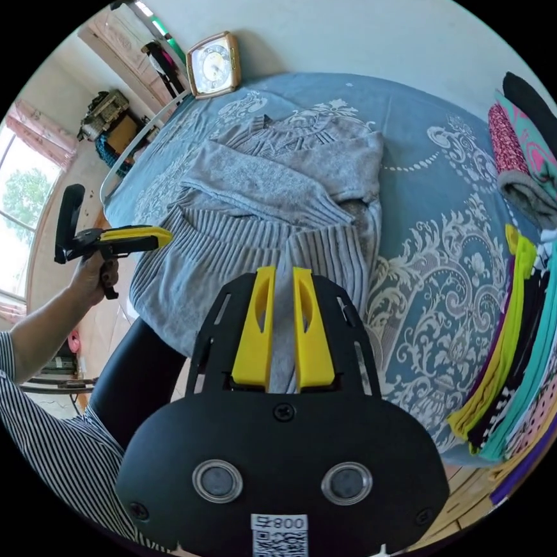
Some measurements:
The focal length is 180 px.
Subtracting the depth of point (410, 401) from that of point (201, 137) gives 0.38 meters.
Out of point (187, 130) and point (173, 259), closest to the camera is point (173, 259).
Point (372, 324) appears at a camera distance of 0.27 meters.
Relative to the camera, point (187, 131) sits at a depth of 0.67 meters.
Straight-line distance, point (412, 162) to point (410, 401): 0.51 meters.
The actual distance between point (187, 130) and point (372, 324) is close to 1.14 meters.
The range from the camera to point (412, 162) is 0.30 meters.
